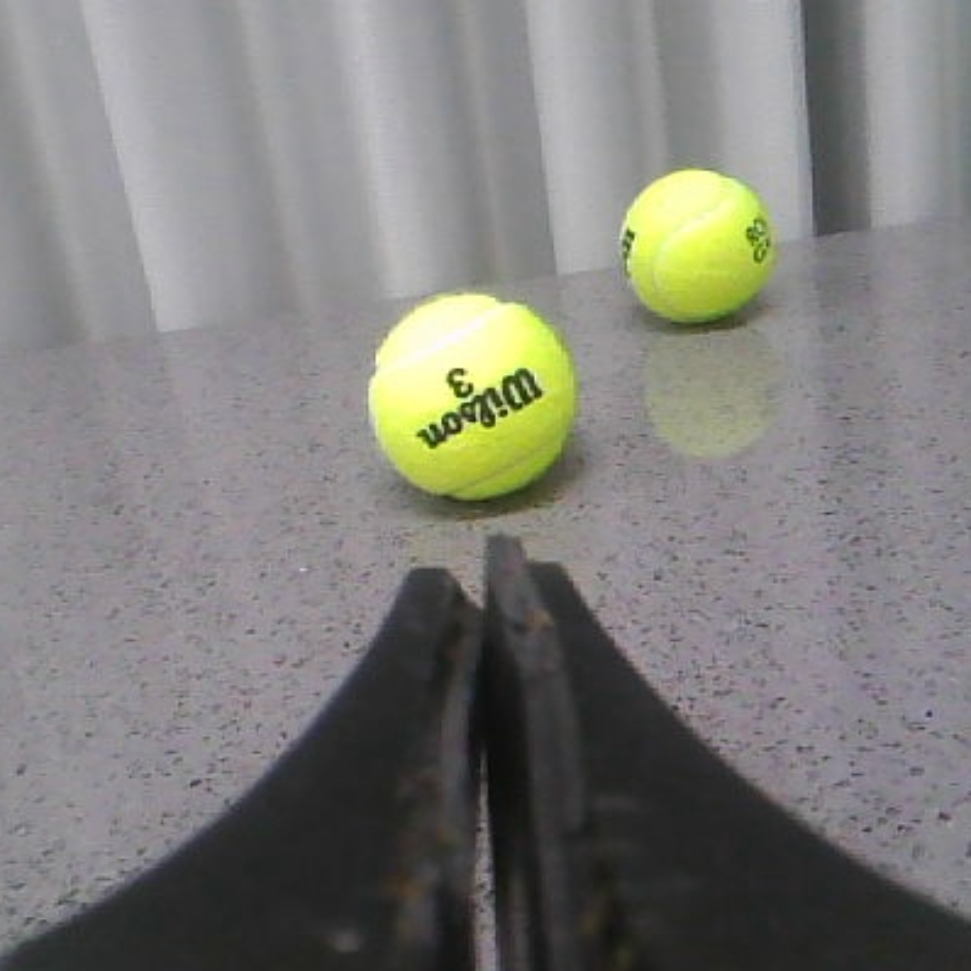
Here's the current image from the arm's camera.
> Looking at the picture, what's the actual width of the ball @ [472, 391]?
Around 6.6cm across.
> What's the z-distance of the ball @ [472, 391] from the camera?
Close to 36.6cm.
